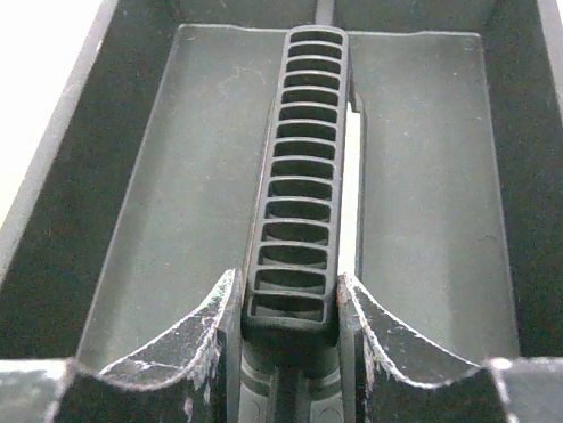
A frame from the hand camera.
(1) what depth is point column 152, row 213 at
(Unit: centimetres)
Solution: 20.8
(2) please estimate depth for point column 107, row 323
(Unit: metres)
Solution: 0.189
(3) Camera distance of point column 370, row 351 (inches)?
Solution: 3.4
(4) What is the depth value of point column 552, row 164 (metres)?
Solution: 0.163
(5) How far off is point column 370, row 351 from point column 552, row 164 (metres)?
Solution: 0.122
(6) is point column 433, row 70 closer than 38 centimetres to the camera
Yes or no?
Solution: yes
